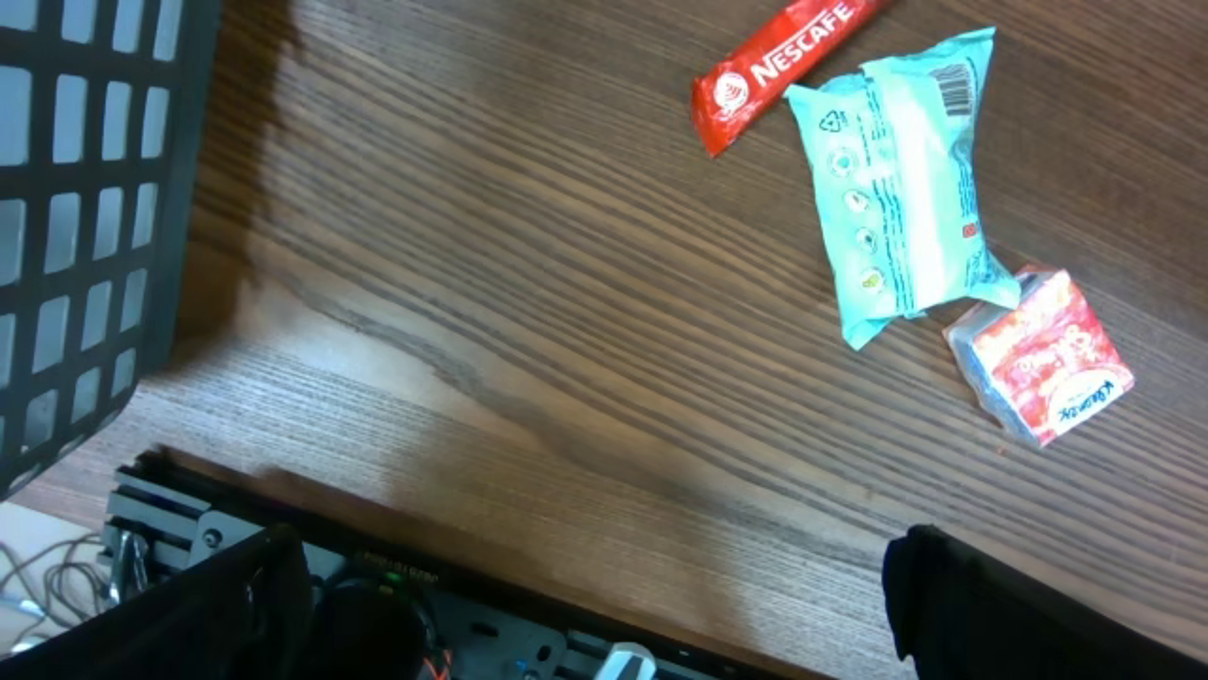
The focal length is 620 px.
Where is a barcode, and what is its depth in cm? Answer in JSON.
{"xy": [954, 82], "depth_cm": 24.4}
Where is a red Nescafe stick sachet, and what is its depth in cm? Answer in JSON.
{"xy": [748, 82], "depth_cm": 26.5}
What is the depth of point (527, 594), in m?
0.347
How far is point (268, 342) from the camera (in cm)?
31.0
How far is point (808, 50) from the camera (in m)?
0.261
